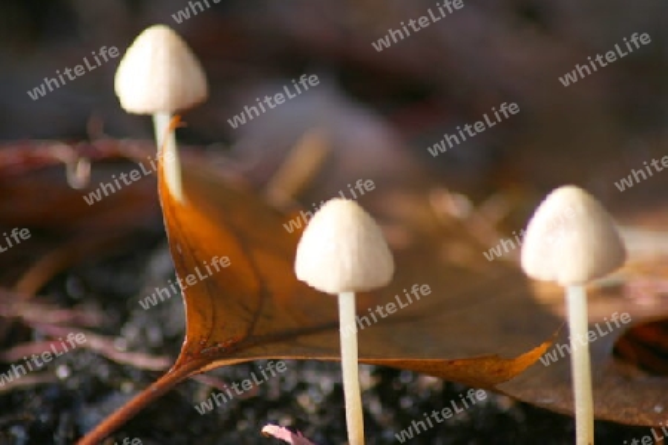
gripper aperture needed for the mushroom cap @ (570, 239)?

Approx. 0.4 inches.

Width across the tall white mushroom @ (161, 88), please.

Approx. 0.4 inches.

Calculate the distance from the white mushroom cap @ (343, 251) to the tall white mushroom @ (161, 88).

Approx. 1.6 inches.

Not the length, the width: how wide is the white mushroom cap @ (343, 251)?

Approx. 0.4 inches.

